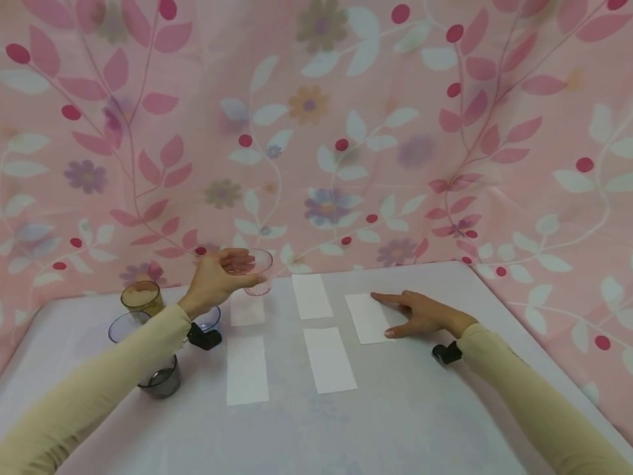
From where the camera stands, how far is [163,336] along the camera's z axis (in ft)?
1.30

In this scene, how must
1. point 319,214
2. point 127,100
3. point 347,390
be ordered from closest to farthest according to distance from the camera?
point 127,100, point 347,390, point 319,214

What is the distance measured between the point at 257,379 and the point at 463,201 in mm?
583

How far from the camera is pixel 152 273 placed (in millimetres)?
649

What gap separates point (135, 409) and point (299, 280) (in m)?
0.41

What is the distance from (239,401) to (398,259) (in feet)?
1.63

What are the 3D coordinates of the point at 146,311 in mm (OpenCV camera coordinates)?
(-344, 166, 589)

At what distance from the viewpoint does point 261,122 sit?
1.652 feet

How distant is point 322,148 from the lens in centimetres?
56.2

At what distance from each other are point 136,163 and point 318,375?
50.0 cm

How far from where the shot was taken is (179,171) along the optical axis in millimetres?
486

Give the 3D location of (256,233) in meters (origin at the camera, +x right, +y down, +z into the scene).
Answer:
(-0.128, -0.010, 0.647)

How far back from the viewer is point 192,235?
2.031 feet

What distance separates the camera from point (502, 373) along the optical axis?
470 millimetres

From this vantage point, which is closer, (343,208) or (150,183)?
(150,183)

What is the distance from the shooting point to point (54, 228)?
1.740 ft

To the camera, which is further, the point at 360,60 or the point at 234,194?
the point at 234,194

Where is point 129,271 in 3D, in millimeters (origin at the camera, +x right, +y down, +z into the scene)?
(-406, 81, 629)

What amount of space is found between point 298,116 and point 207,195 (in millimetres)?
224

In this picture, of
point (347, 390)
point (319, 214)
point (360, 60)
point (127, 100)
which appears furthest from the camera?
point (319, 214)

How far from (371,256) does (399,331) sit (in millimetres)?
204

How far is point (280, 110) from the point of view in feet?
1.65

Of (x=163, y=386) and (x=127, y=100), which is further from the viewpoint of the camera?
(x=163, y=386)
